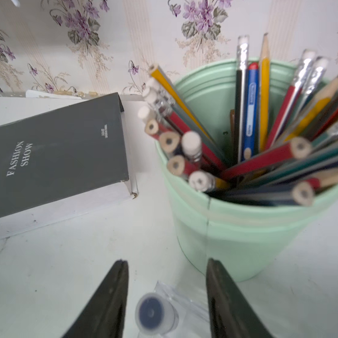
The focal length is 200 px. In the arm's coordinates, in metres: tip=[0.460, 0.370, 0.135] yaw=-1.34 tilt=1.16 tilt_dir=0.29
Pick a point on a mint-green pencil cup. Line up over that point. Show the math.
Mint-green pencil cup: pixel (233, 241)
Spot straight below the gripper: (184, 303)
Offset right in the image ≈ 0.034 m
Offset up in the image ≈ 0.013 m
Image right, in the arm's axes = (cos(yaw), sin(yaw)) = (cos(-1.34), sin(-1.34)) = (0.229, -0.973)
Image up, in the arm's axes = (-sin(yaw), cos(yaw)) = (0.973, 0.229)
Move = offset right × image right + offset up × image up = 0.034 × (0.229, -0.973) + 0.013 × (0.973, 0.229) = (0.020, -0.030) m
Goal = tip + move = (0.460, 0.370) + (0.020, -0.030) = (0.480, 0.340) m
Length of the move = √(0.020² + (-0.030)²) = 0.036 m
Lined up before moving (within 0.02 m)? 0.036 ≥ 0.02, so no
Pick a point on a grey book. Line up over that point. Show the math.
Grey book: pixel (21, 168)
Spot straight below the gripper: (184, 303)
Offset right in the image ≈ -0.200 m
Offset up in the image ≈ 0.132 m
Image right, in the arm's axes = (cos(yaw), sin(yaw)) = (cos(-1.34), sin(-1.34)) = (0.229, -0.973)
Image up, in the arm's axes = (-sin(yaw), cos(yaw)) = (0.973, 0.229)
Move = offset right × image right + offset up × image up = -0.200 × (0.229, -0.973) + 0.132 × (0.973, 0.229) = (0.083, 0.225) m
Goal = tip + move = (0.460, 0.370) + (0.083, 0.225) = (0.543, 0.595) m
Length of the move = √(0.083² + 0.225²) = 0.240 m
Lined up before moving (within 0.02 m)? 0.240 ≥ 0.02, so no
